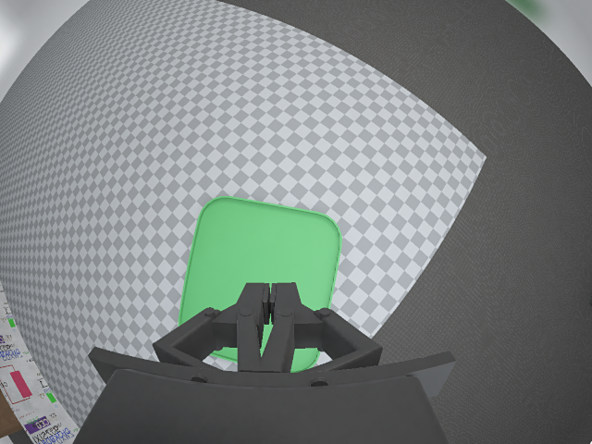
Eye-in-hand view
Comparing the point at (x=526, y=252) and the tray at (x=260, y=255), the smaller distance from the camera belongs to the tray at (x=260, y=255).
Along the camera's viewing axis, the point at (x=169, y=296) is fifteen inches out.
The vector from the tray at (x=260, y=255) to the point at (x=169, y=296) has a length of seven inches.
